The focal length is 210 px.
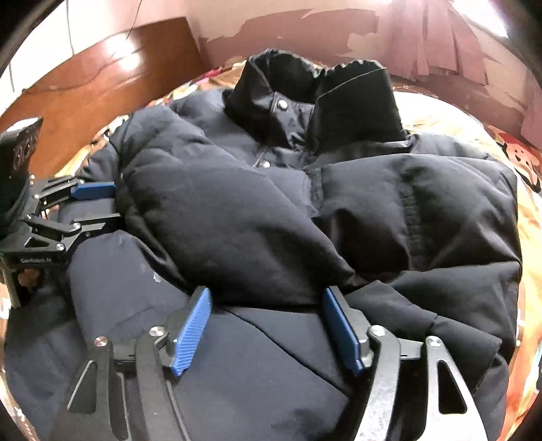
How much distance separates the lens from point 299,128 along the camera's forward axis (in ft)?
0.77

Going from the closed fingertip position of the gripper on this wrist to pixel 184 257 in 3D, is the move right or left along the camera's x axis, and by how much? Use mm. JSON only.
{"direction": "left", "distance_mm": 49}

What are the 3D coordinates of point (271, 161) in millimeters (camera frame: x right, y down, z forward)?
(4, -79, 215)

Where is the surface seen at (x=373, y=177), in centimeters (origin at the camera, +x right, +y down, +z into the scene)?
(7.2, -4.0, 12.5)

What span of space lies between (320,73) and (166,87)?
953 millimetres

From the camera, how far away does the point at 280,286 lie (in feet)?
0.36

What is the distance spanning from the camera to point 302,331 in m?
0.09

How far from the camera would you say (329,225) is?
0.12 metres

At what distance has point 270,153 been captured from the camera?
22.5 centimetres

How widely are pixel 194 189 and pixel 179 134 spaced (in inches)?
3.43

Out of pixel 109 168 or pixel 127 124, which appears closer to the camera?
pixel 109 168

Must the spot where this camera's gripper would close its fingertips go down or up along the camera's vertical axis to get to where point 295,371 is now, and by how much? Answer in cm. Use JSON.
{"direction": "down", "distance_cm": 2.1}

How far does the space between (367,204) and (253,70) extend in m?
0.23

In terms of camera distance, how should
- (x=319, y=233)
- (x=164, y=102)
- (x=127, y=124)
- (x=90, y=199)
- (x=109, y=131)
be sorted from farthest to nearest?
(x=164, y=102) > (x=109, y=131) > (x=127, y=124) > (x=90, y=199) > (x=319, y=233)

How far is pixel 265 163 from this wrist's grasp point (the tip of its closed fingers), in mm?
141

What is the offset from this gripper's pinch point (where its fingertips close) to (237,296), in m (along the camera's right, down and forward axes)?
(-0.018, -0.002, -0.016)

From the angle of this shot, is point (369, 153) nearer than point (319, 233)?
No

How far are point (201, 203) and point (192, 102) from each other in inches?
9.04

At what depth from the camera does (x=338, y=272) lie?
109mm

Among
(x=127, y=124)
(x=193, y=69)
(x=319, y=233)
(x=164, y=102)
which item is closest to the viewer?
(x=319, y=233)

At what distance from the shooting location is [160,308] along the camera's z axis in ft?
0.31

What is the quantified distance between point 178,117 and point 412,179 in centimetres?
23.6

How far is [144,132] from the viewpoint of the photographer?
0.615ft

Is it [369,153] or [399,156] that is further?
[369,153]

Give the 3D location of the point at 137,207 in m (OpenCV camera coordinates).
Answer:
(-0.098, -0.021, 0.135)

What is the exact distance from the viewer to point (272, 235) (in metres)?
0.11

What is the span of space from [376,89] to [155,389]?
278 millimetres
